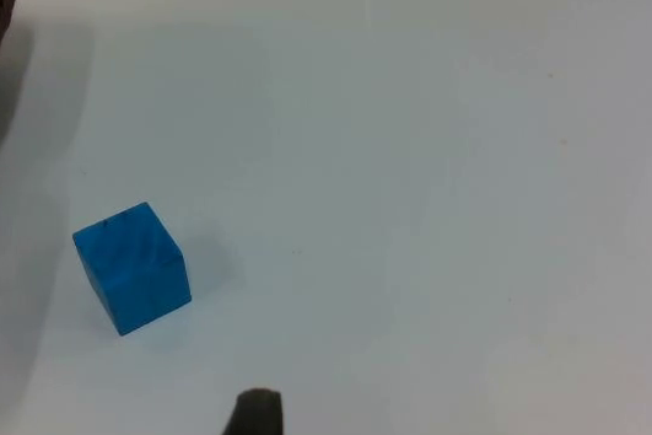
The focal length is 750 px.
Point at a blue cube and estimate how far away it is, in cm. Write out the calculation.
Location: (134, 264)
Edge pixels: (110, 217), (160, 316)
Span in the image = sqrt((160 - 110)**2 + (316 - 217)**2) = 111 px
Actual span ~ 6.7 cm
Distance = focal length * actual span / span in the image = 750 * 6.7 / 111 = 45.3 cm
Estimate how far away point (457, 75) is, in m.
0.594
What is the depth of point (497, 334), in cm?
44.4
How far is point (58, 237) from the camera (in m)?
0.502
